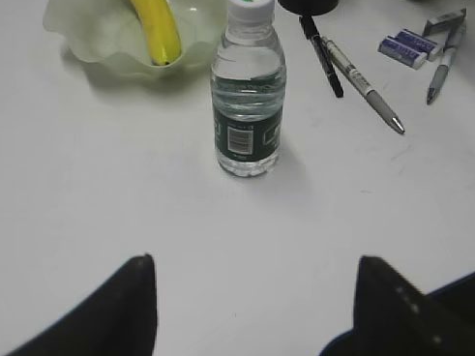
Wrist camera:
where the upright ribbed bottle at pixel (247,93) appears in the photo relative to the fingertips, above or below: above
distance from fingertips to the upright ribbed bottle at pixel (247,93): 24.2 cm
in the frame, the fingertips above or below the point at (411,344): above
